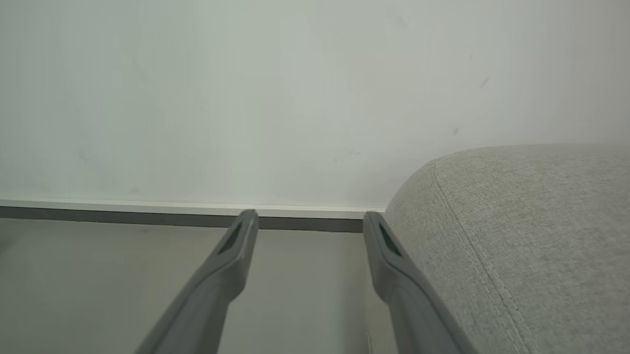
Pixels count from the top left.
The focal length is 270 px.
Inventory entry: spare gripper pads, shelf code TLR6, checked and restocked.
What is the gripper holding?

The gripper isn't holding anything.

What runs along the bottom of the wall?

A baseboard strip

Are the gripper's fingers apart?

Yes, they are apart.

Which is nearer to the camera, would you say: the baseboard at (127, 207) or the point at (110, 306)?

The point at (110, 306)

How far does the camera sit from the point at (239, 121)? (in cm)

52.1cm

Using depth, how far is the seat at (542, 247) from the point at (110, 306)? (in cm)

65.0cm

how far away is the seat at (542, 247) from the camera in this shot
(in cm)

15.3cm

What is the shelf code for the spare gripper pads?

TLR6

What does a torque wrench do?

It tightens a bolt or nut to a set amount of torque.

